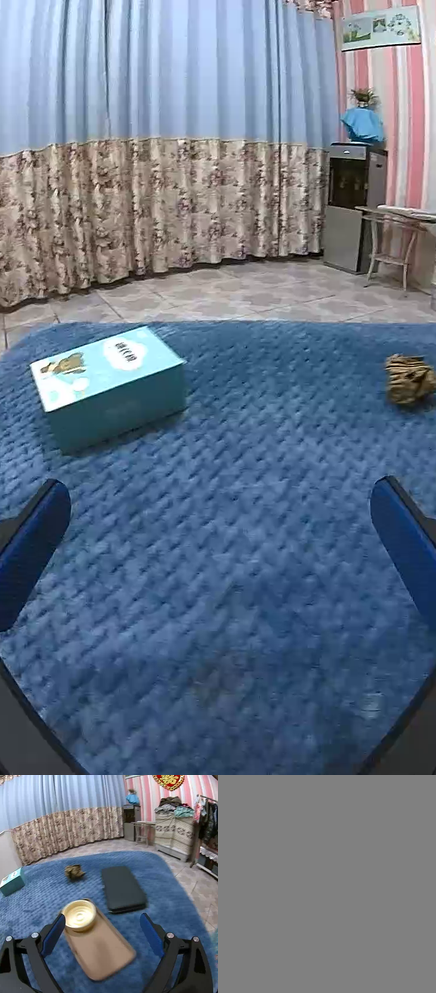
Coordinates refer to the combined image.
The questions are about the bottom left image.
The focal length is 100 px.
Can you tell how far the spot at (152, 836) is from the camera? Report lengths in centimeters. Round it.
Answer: The camera is 211 centimeters from the spot at (152, 836).
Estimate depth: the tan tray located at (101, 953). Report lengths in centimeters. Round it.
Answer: Roughly 13 centimeters.
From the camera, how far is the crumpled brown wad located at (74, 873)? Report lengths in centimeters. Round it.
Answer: Its depth is about 26 centimeters.
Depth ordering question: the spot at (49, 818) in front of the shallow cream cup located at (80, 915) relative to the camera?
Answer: no
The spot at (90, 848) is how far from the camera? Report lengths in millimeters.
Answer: Depth: 2151 millimeters.
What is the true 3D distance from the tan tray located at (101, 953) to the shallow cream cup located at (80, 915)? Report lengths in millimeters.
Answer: I get 77 millimeters.
